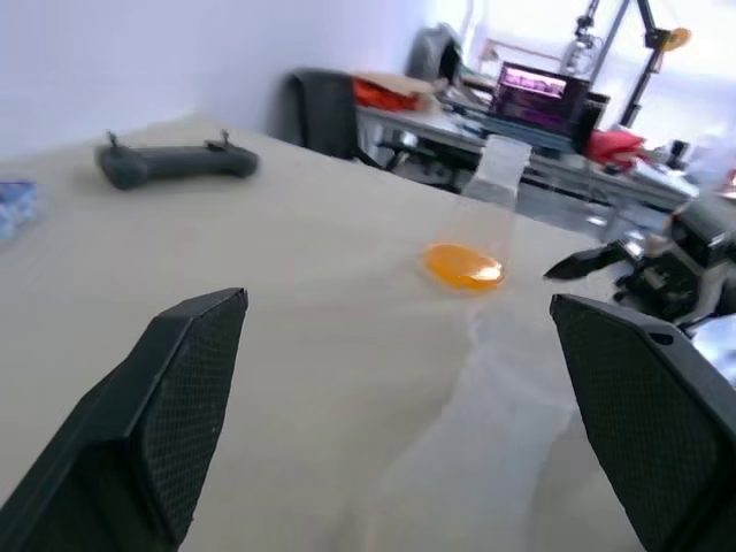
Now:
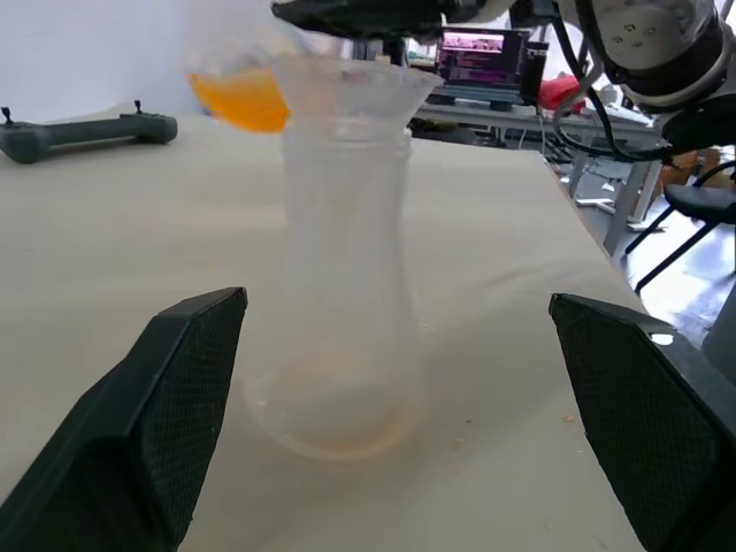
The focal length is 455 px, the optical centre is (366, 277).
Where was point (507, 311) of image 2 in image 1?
[583, 457]
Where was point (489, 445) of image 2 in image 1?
out of view
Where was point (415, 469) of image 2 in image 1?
out of view
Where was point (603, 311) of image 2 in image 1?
on the gripper
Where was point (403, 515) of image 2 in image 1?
out of view
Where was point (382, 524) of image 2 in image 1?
out of view
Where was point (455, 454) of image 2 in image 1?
out of view
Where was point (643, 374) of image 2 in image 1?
on the gripper
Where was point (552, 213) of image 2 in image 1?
hidden
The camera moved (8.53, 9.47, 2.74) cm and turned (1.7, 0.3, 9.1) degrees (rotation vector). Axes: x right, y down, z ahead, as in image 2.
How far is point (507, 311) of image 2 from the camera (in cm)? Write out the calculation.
Same point in image 1: (583, 457)
Lens distortion: small
With the camera's turn undone = (583, 457) rotated by (-1.7, -0.3, -9.1) degrees = (609, 435)
Shift in y = 435 - 311 = 124 px
Pixels from centre = 435 - 277 = 158 px
Depth = (focal length · move down - pixels from centre · move ahead) / shift = (455 · 9.47 - 158 · 2.74) / 124 = (4308.85 - 432.92) / 124 = 3875.93 / 124 = 31.3 cm
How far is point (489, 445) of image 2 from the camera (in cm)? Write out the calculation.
Same point in image 1: out of view, so can't triangulate
Estimated depth ≈ 20.1 cm
